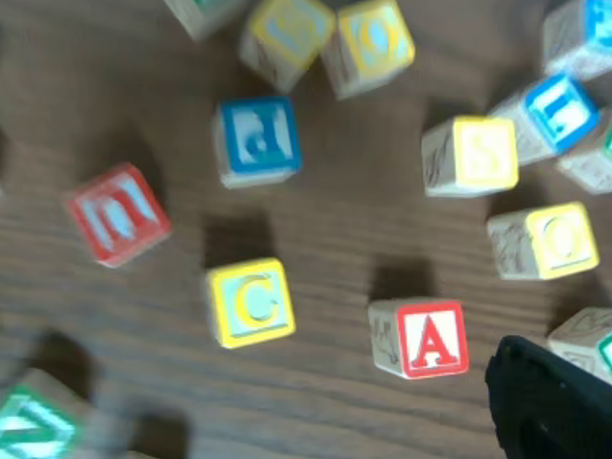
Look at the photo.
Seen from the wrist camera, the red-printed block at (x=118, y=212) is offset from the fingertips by 1.8in left.
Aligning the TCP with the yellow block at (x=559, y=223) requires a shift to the right.
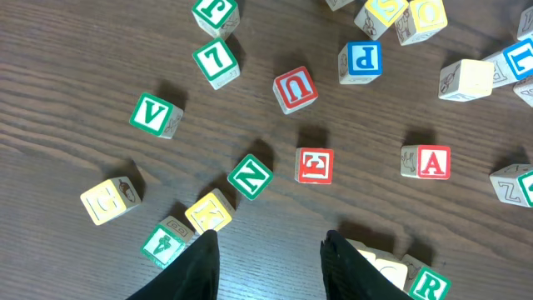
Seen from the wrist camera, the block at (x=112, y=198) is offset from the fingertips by 5.2in left.
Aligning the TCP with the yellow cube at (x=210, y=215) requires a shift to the left.
